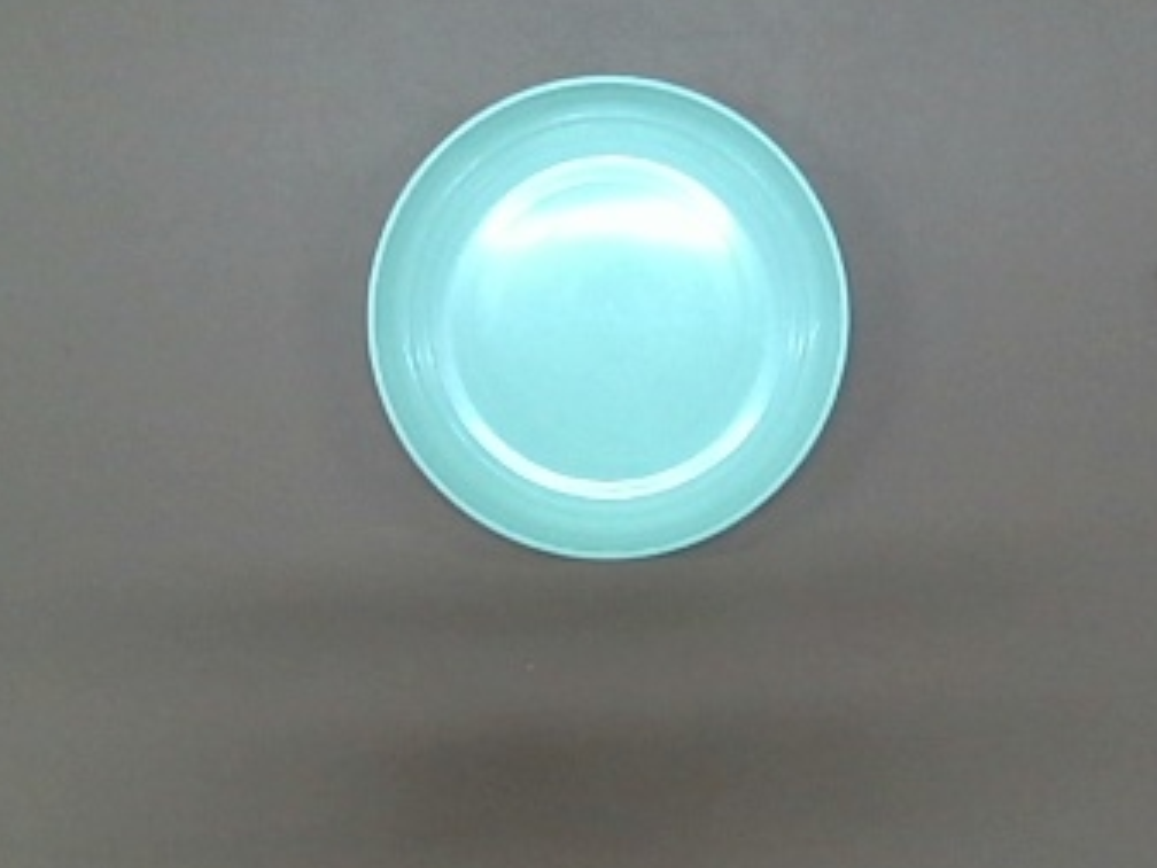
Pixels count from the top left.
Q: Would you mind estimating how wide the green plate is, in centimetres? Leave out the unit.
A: 19.6
